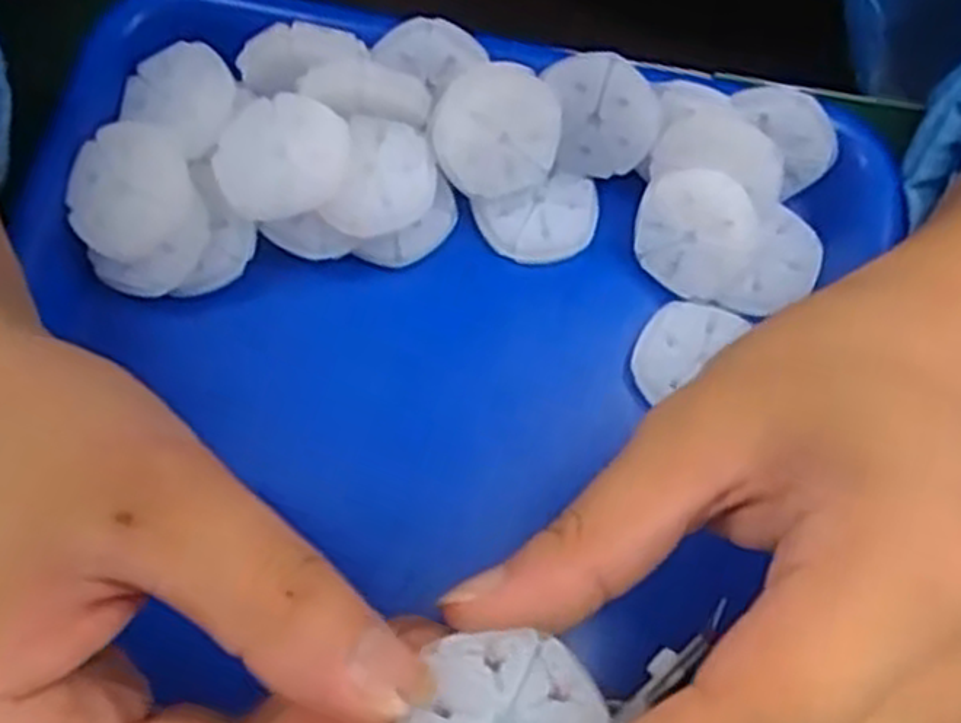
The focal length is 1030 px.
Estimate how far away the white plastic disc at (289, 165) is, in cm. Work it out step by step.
Edge pixels: (212, 157), (349, 156)
Actual size ≈ 3.9 cm
Apparent size = √((349 − 212)² + (157 − 156)²) = 137 px
Distance from the camera = focal length × actual size / apparent size = 1030 × 3.9 / 137 = 29.3 cm
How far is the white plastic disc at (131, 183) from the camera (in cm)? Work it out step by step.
Edge pixels: (128, 121), (129, 263)
Actual size ≈ 4.0 cm
Apparent size = √((129 − 128)² + (263 − 121)²) = 142 px
Distance from the camera = focal length × actual size / apparent size = 1030 × 4.0 / 142 = 29.0 cm
